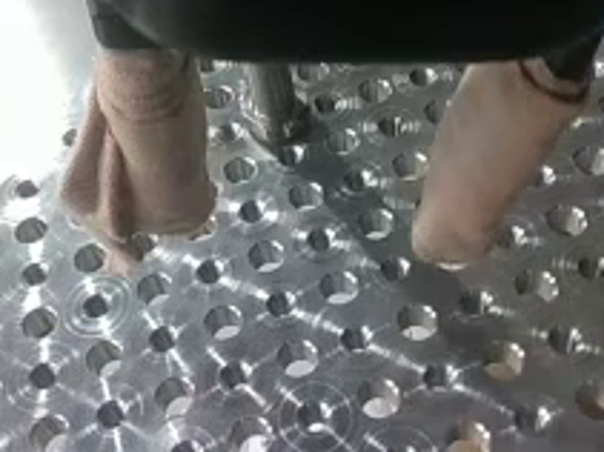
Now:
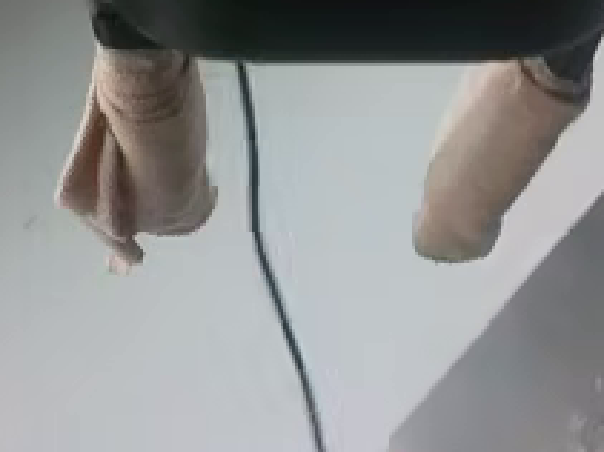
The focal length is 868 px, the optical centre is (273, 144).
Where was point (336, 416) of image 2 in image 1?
hidden
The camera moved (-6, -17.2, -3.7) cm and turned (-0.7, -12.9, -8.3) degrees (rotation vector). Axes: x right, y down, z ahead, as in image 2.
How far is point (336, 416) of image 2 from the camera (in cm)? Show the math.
Same point in image 1: hidden, so can't triangulate
Depth by eye ≈ 107.6 cm
